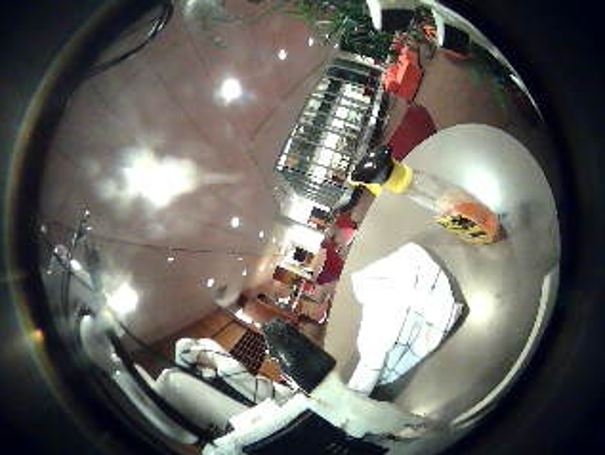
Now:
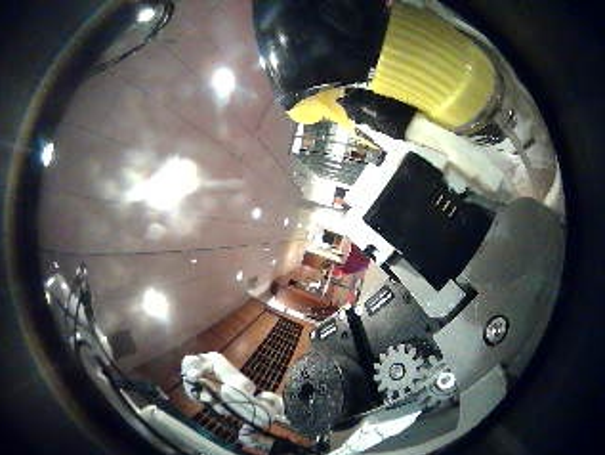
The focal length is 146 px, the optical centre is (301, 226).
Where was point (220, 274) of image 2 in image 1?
[193, 277]
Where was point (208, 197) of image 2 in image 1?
[195, 198]
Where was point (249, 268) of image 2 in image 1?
[220, 275]
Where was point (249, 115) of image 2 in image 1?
[245, 127]
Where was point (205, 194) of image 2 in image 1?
[193, 194]
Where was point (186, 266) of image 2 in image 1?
[162, 263]
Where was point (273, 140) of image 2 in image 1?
[261, 155]
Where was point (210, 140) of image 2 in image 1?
[207, 143]
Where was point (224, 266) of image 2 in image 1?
[197, 269]
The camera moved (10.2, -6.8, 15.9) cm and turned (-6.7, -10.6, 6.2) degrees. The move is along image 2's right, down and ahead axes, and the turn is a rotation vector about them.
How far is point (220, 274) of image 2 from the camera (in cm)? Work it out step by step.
Match in image 1: (193, 277)
Lens distortion: too large to triangulate
Depth ≈ 289.5 cm
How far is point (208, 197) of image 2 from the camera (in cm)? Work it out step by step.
Match in image 1: (195, 198)
Lens distortion: too large to triangulate
Depth ≈ 220.7 cm
